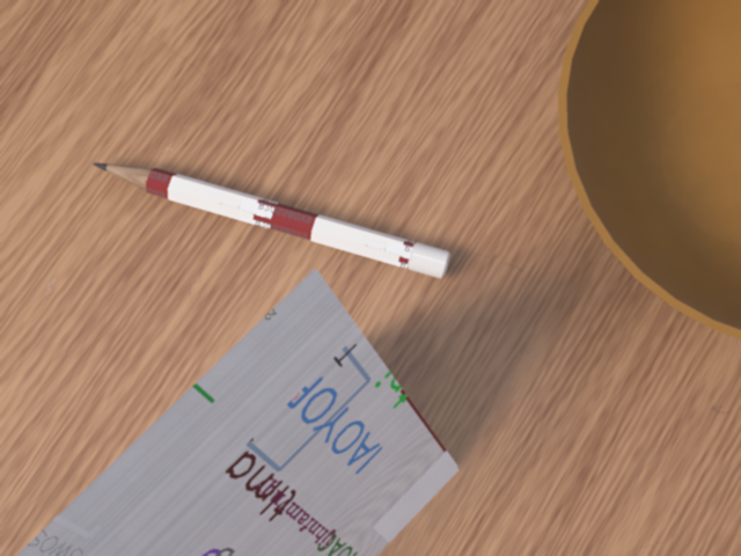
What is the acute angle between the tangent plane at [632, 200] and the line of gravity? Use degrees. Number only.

55

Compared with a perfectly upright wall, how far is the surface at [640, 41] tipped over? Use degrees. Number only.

46

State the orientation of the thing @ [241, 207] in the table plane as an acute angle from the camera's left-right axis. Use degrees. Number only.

17

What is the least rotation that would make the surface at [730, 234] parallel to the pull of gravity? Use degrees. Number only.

90

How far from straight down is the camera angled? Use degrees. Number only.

13

